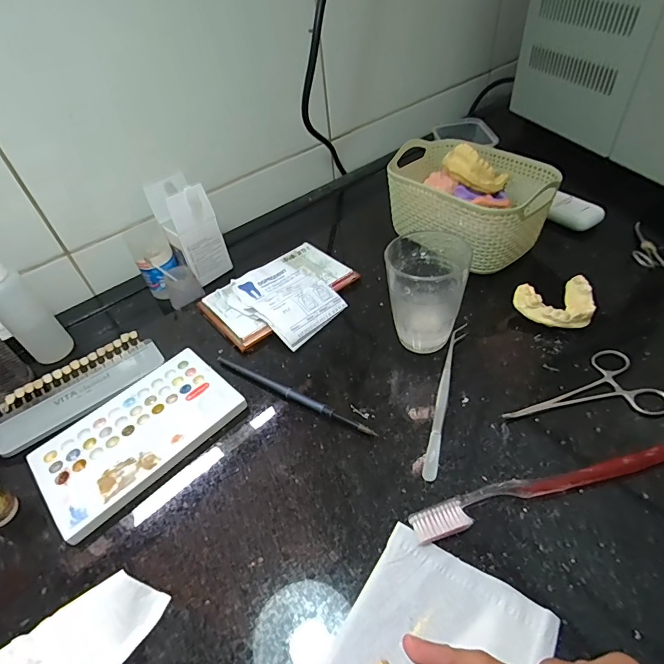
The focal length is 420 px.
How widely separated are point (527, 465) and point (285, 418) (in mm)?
186

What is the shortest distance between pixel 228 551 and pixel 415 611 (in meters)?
0.12

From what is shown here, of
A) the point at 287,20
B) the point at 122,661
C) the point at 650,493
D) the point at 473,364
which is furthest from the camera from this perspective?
the point at 287,20

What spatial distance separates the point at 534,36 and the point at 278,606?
80.7cm

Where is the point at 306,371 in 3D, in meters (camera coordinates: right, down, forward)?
(-0.023, 0.036, 0.381)

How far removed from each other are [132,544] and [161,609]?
6.6cm

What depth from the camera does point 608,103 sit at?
566mm

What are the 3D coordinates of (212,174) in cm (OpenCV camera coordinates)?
(-18.2, -24.2, 64.2)

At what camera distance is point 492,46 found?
0.78 meters

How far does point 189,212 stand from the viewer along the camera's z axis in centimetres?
46.2

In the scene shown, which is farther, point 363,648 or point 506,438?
point 506,438

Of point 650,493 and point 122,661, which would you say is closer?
point 122,661

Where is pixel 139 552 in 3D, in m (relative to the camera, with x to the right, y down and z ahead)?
(-0.131, 0.150, 0.285)

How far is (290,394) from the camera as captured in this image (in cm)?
35.7

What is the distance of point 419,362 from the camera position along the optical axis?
1.231 ft

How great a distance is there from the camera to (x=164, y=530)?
29.4cm

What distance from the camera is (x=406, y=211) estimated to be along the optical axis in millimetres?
475

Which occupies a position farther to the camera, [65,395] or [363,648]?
[65,395]

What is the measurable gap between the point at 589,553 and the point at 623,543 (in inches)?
0.87

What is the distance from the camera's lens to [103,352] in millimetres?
420

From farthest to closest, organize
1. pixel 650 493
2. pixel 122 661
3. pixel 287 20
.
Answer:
pixel 287 20 > pixel 650 493 > pixel 122 661

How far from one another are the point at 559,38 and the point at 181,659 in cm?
81.1

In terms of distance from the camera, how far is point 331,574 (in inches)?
10.33
